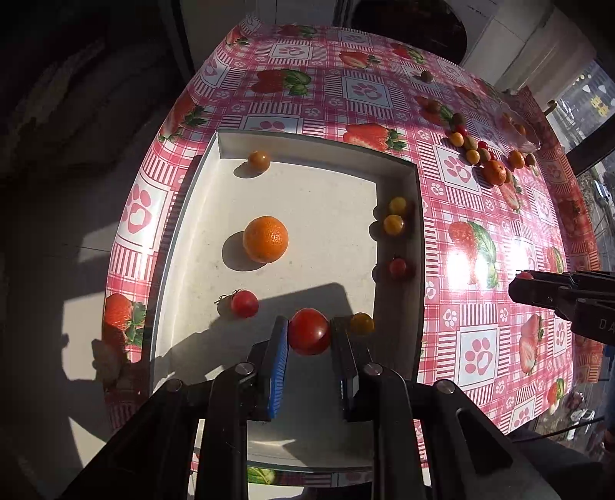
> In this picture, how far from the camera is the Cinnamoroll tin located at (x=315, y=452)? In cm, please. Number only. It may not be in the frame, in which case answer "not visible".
not visible
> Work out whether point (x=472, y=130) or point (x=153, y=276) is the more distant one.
point (x=472, y=130)
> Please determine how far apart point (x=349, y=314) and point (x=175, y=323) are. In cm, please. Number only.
15.6
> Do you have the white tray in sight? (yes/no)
yes
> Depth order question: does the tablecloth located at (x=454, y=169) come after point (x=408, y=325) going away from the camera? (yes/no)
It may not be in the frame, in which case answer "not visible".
yes
